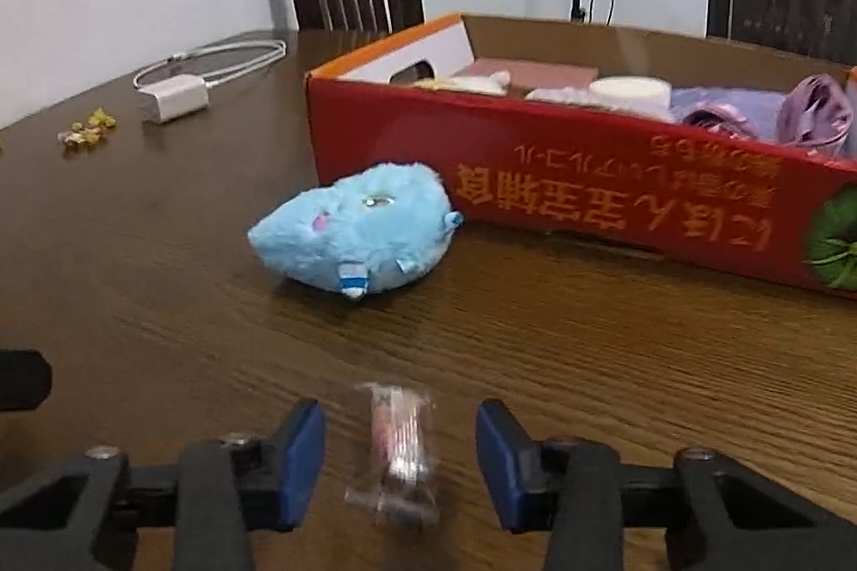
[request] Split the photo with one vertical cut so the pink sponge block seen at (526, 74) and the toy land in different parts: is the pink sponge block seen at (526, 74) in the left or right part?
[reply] right
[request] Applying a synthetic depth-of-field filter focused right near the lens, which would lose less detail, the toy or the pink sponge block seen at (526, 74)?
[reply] the toy
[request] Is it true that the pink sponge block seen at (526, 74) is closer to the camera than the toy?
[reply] no
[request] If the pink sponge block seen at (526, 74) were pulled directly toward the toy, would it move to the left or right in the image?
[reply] left
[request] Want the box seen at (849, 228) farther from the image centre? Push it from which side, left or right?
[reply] left
